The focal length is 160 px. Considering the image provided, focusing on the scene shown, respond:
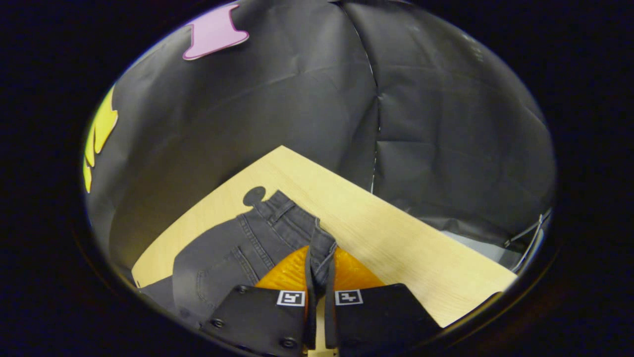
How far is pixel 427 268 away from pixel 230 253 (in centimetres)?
26.8

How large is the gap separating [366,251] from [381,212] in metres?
0.064

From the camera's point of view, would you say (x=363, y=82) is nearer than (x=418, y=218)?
Yes

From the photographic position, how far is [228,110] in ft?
0.926

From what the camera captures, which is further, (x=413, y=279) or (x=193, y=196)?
(x=193, y=196)

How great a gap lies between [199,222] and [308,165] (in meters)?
0.294

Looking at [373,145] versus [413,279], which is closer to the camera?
[413,279]

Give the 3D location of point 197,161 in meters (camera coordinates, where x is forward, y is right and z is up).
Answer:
(0.292, -0.284, 0.056)

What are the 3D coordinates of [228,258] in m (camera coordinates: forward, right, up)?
(0.187, -0.137, -0.130)

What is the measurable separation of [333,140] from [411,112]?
13.13 inches

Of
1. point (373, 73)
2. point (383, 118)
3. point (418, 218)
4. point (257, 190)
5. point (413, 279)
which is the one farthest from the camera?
point (418, 218)

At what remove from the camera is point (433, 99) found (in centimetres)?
37.3

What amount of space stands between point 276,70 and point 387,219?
16.74 inches

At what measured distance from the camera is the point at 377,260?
0.153 metres

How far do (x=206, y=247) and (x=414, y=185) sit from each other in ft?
2.769

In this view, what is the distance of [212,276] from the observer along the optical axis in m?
0.162

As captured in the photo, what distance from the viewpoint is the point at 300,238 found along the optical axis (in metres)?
0.194

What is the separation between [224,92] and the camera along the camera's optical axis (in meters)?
0.250

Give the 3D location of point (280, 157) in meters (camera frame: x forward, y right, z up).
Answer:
(0.389, -0.095, 0.072)

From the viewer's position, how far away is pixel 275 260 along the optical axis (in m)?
0.176

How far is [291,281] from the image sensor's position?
0.081 m

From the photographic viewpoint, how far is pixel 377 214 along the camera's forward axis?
0.200 meters

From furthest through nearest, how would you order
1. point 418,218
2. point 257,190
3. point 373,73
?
point 418,218, point 373,73, point 257,190
